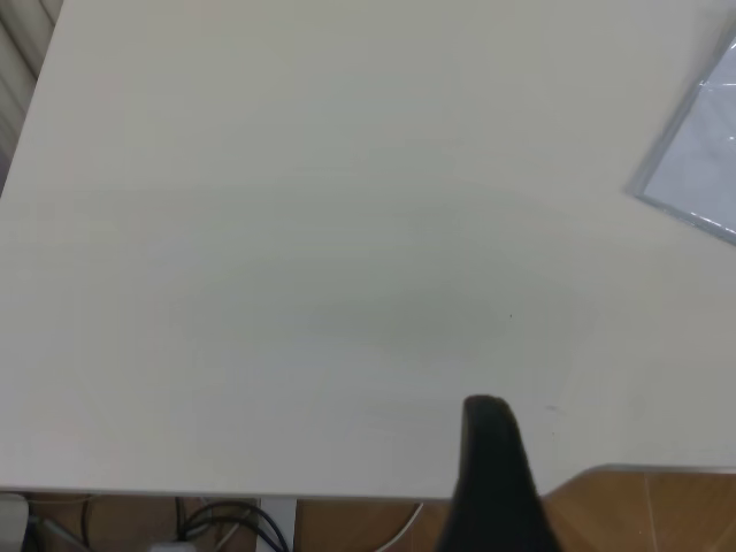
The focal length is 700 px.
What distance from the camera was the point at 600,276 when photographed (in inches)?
19.07

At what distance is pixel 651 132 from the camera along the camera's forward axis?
53.6 centimetres

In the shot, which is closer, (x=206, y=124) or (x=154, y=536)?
(x=206, y=124)

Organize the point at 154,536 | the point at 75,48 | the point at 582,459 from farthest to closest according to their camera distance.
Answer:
the point at 154,536
the point at 75,48
the point at 582,459

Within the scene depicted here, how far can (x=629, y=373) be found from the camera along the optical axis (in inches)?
17.88

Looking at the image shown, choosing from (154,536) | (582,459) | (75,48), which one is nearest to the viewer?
(582,459)

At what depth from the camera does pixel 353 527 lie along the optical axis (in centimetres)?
112.6

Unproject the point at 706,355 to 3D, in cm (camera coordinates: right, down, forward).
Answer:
(21.3, 4.6, 45.8)

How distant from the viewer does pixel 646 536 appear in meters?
1.099

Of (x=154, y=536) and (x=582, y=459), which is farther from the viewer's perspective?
(x=154, y=536)

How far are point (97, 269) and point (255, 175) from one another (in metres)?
0.130

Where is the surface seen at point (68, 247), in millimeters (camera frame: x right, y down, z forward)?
(-217, -26, 502)

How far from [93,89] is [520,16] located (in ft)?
1.150

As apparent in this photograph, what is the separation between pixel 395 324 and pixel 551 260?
0.119 metres

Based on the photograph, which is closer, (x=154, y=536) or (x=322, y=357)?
(x=322, y=357)

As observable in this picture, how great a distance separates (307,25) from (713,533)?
0.976m

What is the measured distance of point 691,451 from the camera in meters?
0.432

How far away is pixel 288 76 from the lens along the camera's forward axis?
1.859ft

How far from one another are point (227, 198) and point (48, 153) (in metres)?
0.144

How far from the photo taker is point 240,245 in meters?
0.500

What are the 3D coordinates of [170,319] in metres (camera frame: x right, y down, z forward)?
(-0.138, 0.023, 0.476)

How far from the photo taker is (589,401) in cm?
44.6

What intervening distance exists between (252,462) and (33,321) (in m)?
0.181
